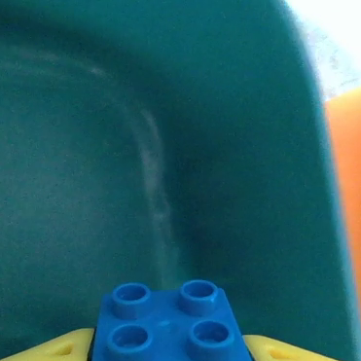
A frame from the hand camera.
Q1. In camera terms, does the TCP go up or down to point at the blue lego at (167, 329)?
A1. Up

Q2. In camera terms, does the TCP go up or down to point at the dark teal tub at (10, 171)?
A2. Up

Q3. quick check: the dark teal tub at (10, 171) left or right of the tool tip
A3. Left

